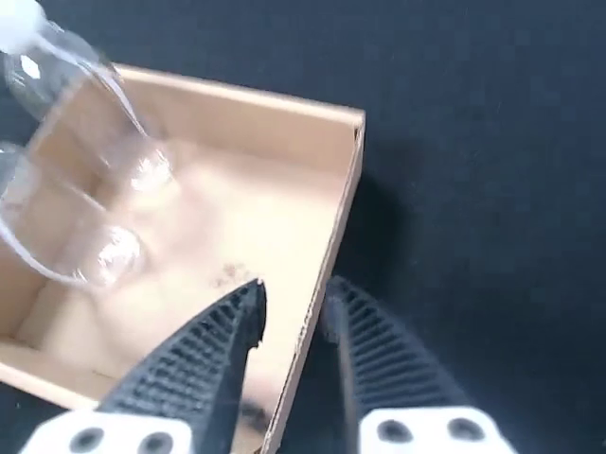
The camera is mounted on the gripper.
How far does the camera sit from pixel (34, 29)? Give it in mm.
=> Approx. 159 millimeters.
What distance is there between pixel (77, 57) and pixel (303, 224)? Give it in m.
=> Approx. 0.127 meters.
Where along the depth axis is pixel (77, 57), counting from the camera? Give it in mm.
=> Approx. 172 millimeters.
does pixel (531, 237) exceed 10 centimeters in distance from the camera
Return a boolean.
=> True
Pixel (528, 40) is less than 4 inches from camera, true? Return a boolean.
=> False
